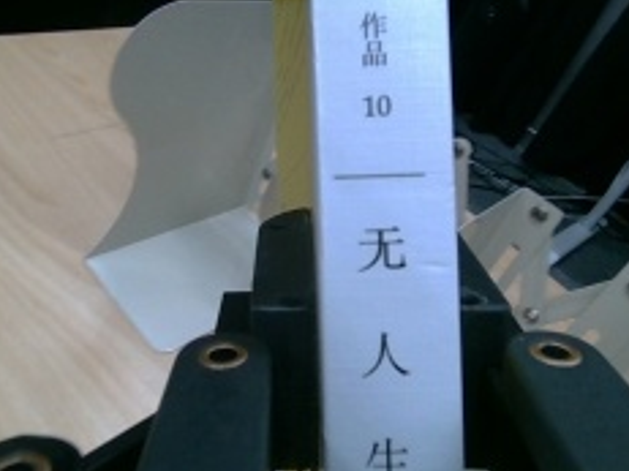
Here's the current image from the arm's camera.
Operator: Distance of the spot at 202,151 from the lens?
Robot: Around 38.3 centimeters.
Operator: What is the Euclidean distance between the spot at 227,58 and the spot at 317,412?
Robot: Around 29.2 centimeters.
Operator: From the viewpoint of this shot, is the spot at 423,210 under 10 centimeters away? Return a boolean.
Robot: True
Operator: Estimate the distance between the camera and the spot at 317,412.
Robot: Around 7.7 centimeters.
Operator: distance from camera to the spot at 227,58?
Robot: Around 33.6 centimeters.
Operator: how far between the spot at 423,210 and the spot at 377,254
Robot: Around 0.7 centimeters.
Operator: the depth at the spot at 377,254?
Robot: Around 7.0 centimeters.
